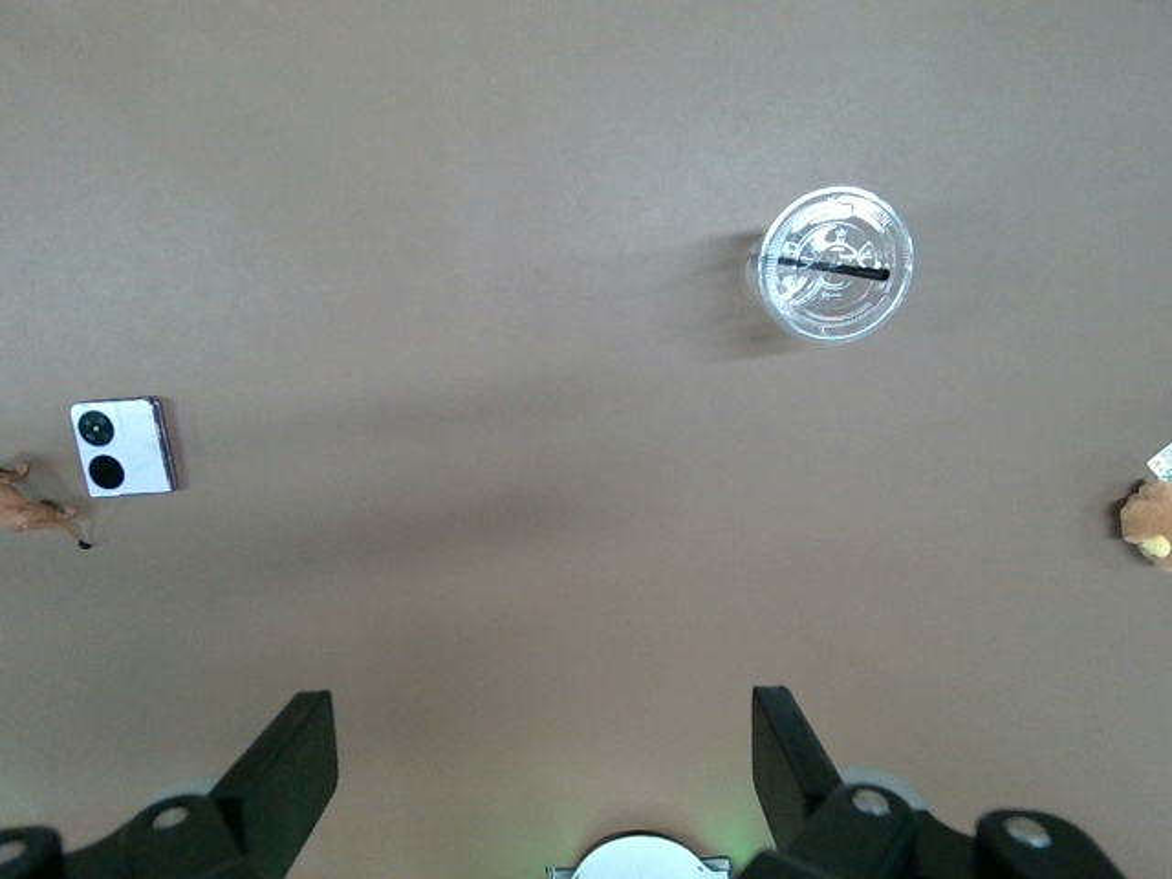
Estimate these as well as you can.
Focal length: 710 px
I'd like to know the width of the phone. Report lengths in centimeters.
8.0
